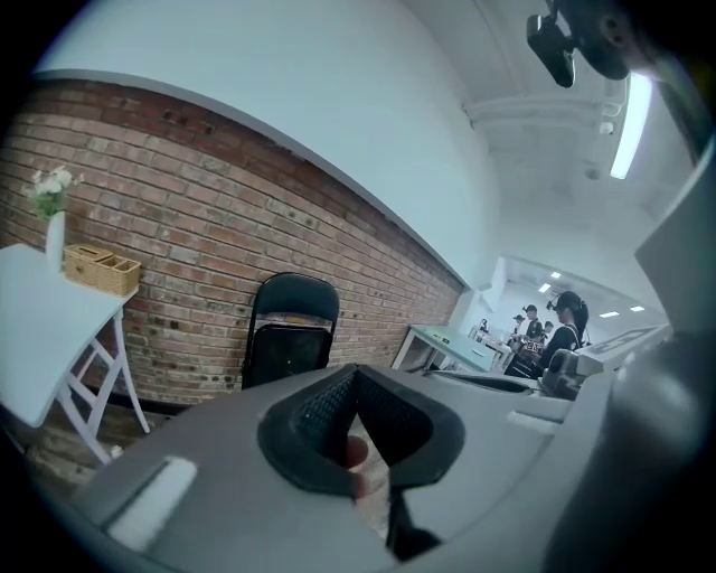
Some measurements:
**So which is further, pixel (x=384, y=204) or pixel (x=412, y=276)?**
Pixel (x=412, y=276)

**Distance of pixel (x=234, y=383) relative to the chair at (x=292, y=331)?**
470 mm

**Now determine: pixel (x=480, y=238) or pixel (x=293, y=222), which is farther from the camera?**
Pixel (x=480, y=238)

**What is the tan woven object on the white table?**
a wicker basket

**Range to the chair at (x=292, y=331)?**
750 mm

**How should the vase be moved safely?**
Grip it gently around its body and keep it upright so the flowers don't spill out.

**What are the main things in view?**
brick wall, folding chair, tables, vase of flowers, basket, people, ceiling lights

